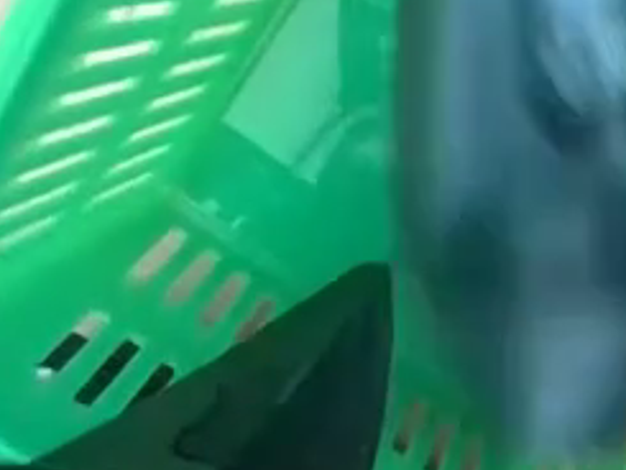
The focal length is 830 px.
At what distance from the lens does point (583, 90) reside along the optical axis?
0.086 meters

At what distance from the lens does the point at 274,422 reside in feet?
0.220

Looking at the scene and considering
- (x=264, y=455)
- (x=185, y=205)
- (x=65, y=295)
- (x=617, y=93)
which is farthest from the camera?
(x=185, y=205)

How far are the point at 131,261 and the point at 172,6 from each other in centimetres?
4.9

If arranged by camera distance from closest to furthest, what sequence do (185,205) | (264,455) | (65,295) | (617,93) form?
(264,455) < (617,93) < (65,295) < (185,205)

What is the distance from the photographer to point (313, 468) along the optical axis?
0.076m

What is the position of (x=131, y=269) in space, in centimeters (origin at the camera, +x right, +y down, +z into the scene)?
(-2.9, 0.5, 14.8)

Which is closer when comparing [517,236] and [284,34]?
[517,236]

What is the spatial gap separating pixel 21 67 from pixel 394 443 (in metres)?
0.094

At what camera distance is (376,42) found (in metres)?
0.142

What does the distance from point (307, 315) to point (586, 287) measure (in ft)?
0.108

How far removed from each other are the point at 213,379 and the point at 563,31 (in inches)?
1.94

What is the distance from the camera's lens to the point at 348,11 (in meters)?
0.142

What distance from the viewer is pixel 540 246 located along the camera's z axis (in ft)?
0.311

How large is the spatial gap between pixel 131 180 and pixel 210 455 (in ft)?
0.301

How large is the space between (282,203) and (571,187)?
0.076 m

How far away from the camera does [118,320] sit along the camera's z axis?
5.58 inches

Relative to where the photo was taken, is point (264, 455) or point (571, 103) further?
point (571, 103)

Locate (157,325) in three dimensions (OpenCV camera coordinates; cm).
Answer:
(-2.4, 1.4, 14.4)

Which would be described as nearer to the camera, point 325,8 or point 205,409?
point 205,409

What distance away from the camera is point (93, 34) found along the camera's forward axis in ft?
0.344

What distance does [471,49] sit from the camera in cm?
9.0

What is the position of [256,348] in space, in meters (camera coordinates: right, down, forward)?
(-0.005, 0.010, 0.082)
